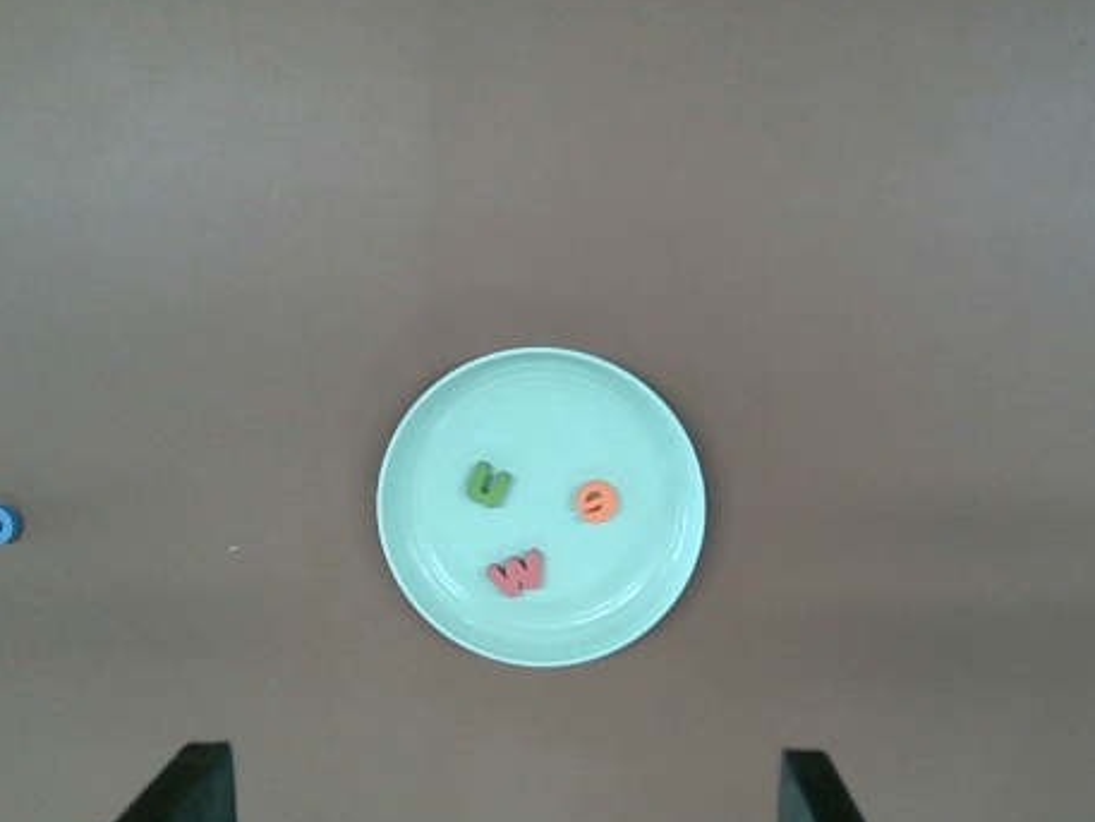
Input: The pale mint-green round plate at <561, 418> width?
1: 7.8 inches
2: 4.1 inches
Output: 1
Input: Can you tell how far the pale mint-green round plate at <561, 418> is from the camera?
1: 22.3 inches
2: 13.4 inches
Output: 1
